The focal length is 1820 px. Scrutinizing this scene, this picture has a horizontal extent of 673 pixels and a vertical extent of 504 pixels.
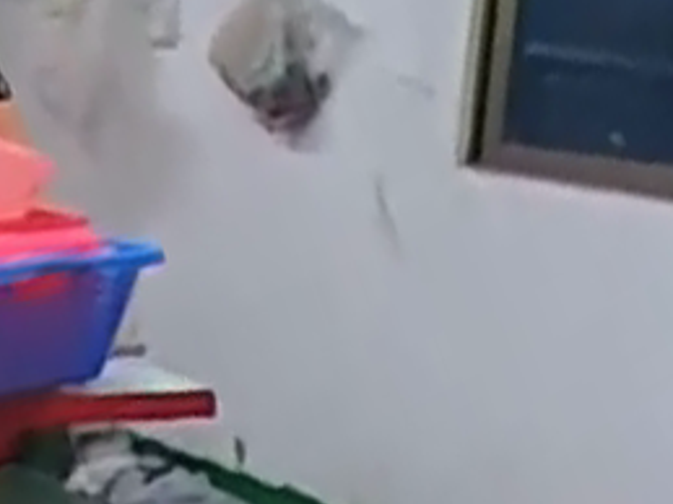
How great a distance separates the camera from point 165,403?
2079mm

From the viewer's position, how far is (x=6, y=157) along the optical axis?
182.0cm

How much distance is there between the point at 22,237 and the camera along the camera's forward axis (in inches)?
73.60

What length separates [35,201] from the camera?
6.107ft
